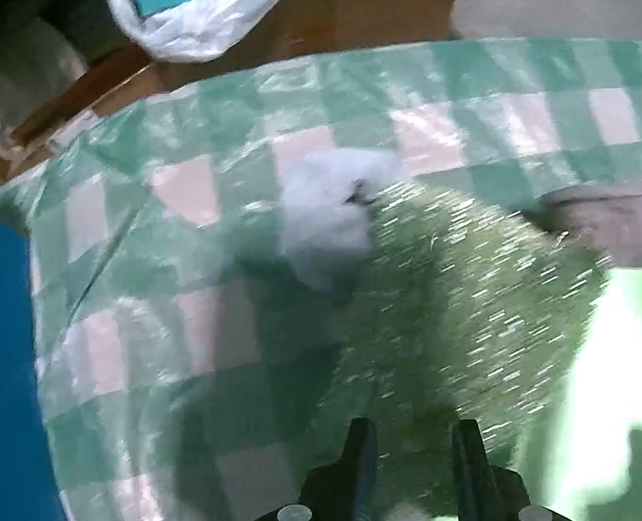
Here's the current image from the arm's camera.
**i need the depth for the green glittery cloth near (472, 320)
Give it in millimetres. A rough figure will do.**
124

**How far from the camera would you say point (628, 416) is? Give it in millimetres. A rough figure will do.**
110

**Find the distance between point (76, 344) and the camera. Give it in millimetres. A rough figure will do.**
173

